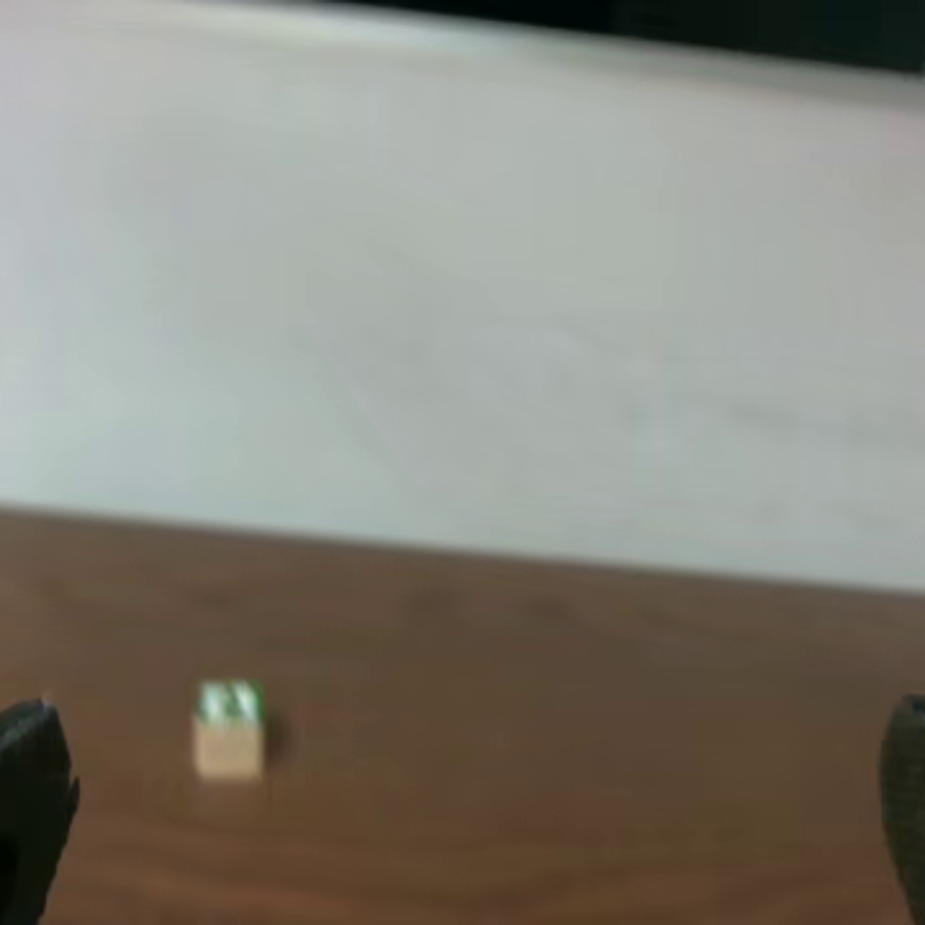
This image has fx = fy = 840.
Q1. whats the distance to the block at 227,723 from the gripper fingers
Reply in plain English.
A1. About 0.329 m straight-line.

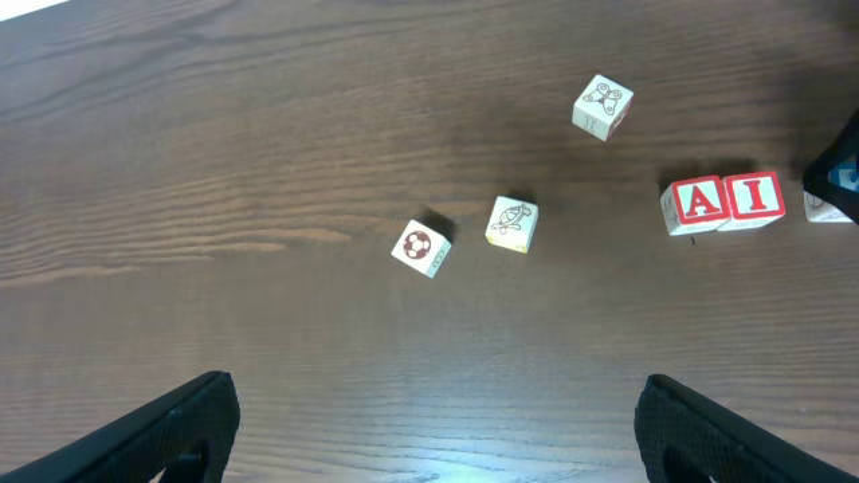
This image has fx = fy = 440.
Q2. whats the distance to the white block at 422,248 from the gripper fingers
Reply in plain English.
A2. About 0.222 m straight-line.

